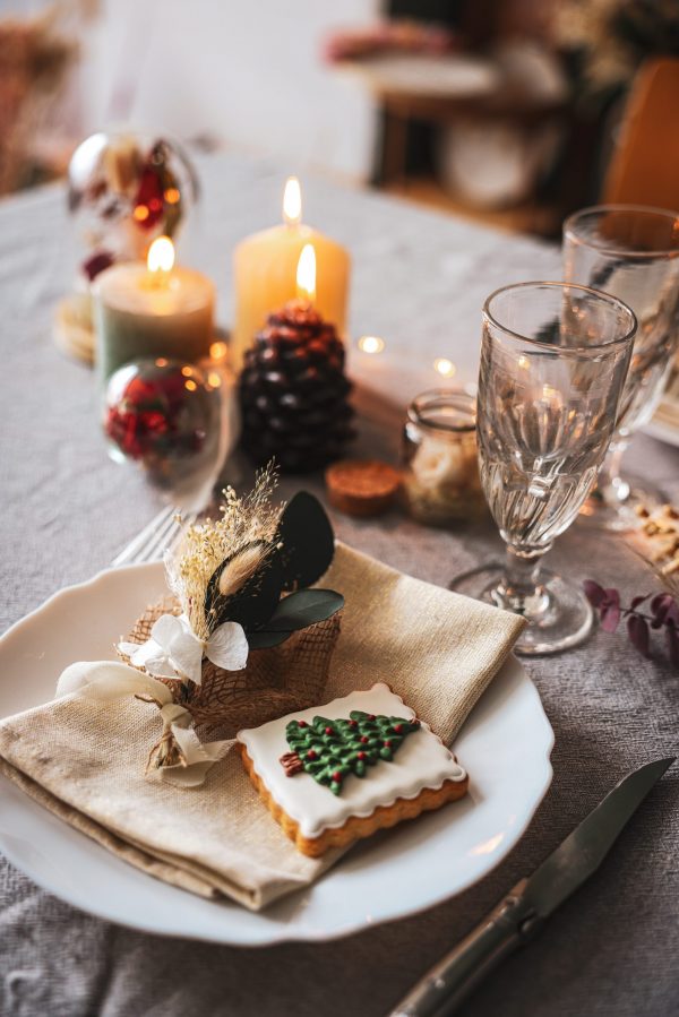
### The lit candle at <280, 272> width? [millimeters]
about 71 mm

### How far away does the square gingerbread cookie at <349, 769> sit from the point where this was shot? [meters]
about 0.559 m

